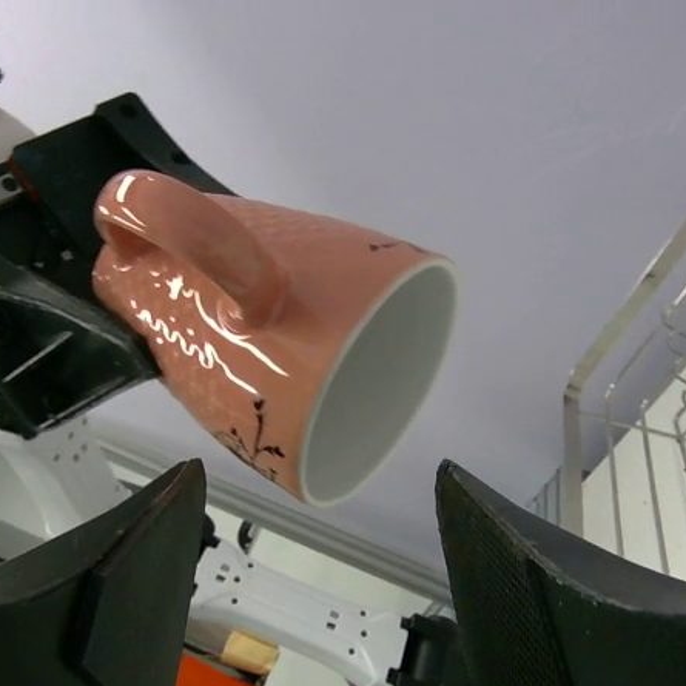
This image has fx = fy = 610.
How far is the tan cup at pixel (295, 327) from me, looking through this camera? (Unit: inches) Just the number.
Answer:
6
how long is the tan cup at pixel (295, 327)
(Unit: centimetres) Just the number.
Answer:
11
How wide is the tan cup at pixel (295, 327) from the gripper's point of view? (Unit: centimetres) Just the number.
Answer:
7
